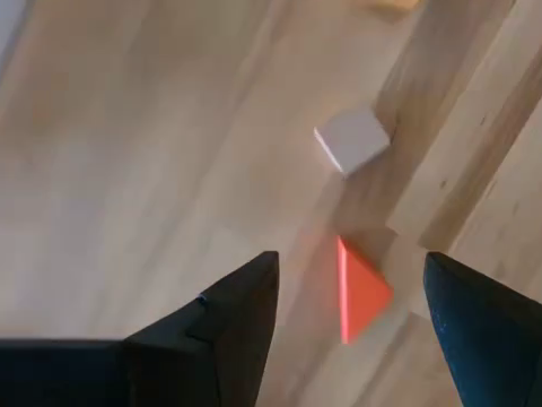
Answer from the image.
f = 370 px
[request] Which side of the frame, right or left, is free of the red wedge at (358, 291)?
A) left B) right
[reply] A) left
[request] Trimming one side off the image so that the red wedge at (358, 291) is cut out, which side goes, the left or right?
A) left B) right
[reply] B) right
